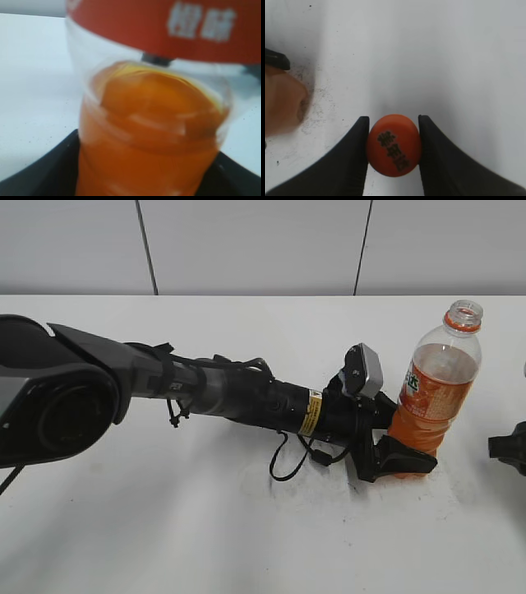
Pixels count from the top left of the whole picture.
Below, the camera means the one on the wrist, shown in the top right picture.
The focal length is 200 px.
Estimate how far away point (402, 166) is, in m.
0.099
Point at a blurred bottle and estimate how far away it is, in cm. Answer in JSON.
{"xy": [281, 102], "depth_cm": 14.4}
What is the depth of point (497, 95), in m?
0.175
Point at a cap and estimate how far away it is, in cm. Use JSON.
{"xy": [394, 144], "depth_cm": 9.8}
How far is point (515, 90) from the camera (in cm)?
17.5
